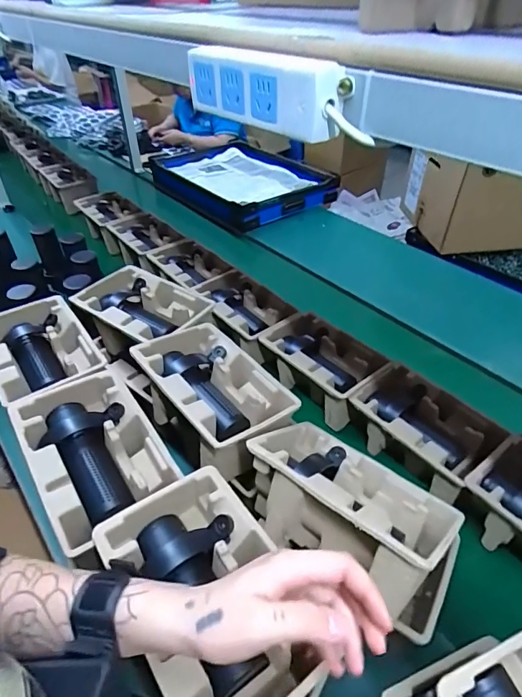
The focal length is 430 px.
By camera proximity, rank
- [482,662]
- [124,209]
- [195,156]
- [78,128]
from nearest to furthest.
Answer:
[482,662] < [124,209] < [195,156] < [78,128]

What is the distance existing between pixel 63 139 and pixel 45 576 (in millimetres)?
2615

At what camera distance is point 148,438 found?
0.545m

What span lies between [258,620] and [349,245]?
1.353 metres

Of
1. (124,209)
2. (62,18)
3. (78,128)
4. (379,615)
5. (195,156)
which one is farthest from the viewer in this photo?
(78,128)

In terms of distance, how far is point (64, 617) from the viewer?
30.5 cm

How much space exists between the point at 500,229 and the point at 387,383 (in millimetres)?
970

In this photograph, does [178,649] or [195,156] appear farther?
[195,156]

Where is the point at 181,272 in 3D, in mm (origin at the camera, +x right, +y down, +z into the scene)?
(-191, -182, 1026)

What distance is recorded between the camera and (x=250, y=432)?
52.7cm

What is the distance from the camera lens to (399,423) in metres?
0.687

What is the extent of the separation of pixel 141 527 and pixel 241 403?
21.2 cm

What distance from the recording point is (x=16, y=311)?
0.719 metres

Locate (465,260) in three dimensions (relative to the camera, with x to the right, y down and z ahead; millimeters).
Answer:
(722, -312, 1521)

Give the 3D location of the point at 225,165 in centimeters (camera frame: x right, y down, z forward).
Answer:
(-15.2, -78.1, 183.4)

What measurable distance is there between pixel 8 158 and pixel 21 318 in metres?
1.641

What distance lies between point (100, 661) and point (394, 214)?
7.825 ft

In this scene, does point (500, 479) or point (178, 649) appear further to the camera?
point (500, 479)

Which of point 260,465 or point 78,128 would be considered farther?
point 78,128

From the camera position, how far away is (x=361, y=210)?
2.369 meters

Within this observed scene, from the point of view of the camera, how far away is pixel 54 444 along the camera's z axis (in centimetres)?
51.7

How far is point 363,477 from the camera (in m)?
0.525

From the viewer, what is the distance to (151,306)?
30.00 inches
